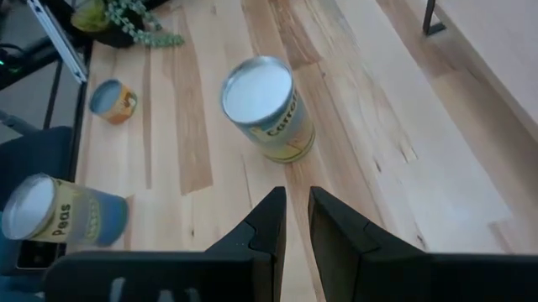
The distance from the fingertips to the can is 0.124 m.
